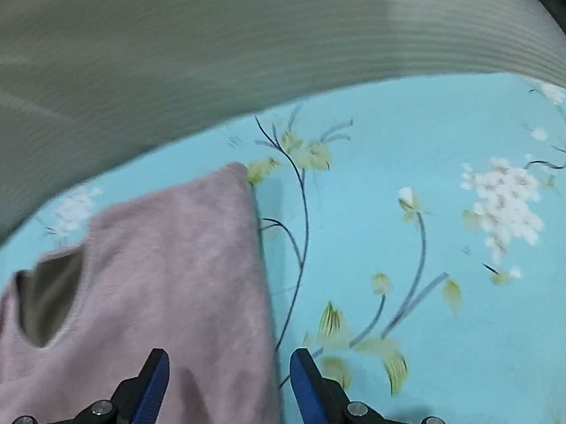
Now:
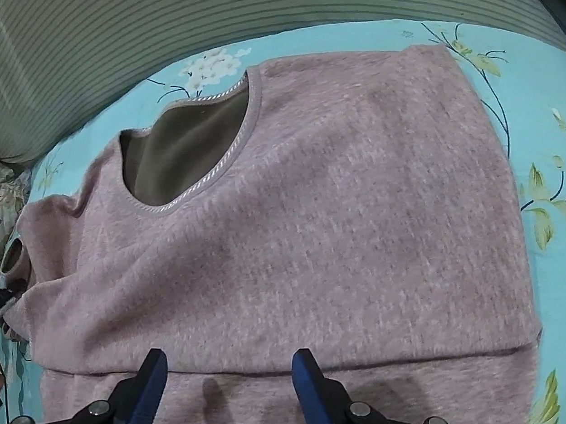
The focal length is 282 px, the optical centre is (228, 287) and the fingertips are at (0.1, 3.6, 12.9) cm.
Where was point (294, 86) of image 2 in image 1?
[121, 238]
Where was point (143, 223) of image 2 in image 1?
[32, 360]
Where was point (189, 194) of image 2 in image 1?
[58, 339]
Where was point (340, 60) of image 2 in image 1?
[157, 203]
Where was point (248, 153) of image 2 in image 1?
[92, 304]
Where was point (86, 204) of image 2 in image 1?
[1, 331]
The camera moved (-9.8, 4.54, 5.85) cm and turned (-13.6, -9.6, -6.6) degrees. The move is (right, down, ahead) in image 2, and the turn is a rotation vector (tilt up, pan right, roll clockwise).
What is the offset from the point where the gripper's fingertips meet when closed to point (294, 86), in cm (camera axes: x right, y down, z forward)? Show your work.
Same point in image 1: (121, 238)
Lens distortion: too large to triangulate
Depth ≈ 16.4 cm
Right of the camera ≈ 4.8 cm
Down from the camera ≈ -14.8 cm
Offset = (right, down, depth) − fingertips = (4.8, -14.8, 16.4) − (0.1, 3.6, 12.9) = (4.7, -18.4, 3.5) cm
Would closing now pinch that exact spot? no
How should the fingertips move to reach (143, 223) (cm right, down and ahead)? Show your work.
Same point in image 1: (32, 360)
Lens distortion: too large to triangulate
Depth ≈ 20.9 cm
Right of the camera ≈ -6.7 cm
Down from the camera ≈ -5.0 cm
Offset = (right, down, depth) − fingertips = (-6.7, -5.0, 20.9) − (0.1, 3.6, 12.9) = (-6.8, -8.6, 8.0) cm
Would closing now pinch that exact spot? no
